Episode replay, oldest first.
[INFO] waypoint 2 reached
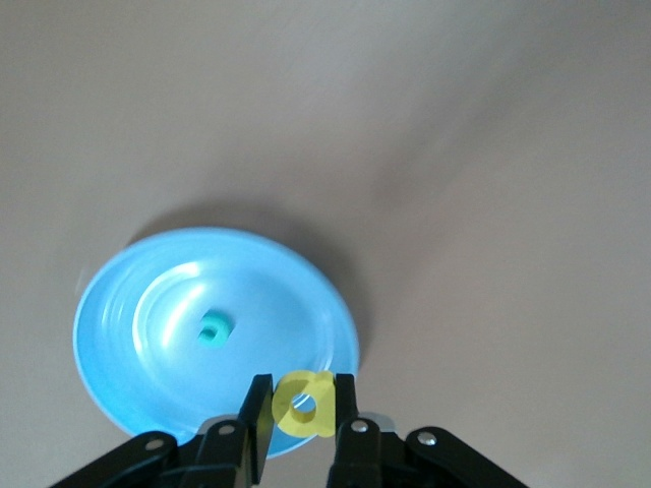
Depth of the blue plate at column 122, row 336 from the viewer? 28.7 centimetres.
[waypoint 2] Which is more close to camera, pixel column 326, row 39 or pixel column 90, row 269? Pixel column 326, row 39.
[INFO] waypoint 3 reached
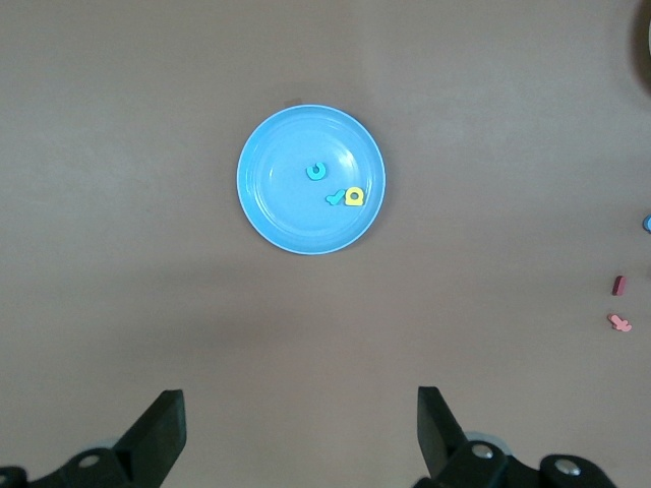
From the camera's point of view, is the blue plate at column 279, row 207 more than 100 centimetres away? Nope.
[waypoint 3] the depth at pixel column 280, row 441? 61.6 centimetres.
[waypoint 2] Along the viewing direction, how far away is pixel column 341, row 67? 23.4 centimetres.
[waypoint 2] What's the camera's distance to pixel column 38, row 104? 23.8 centimetres.
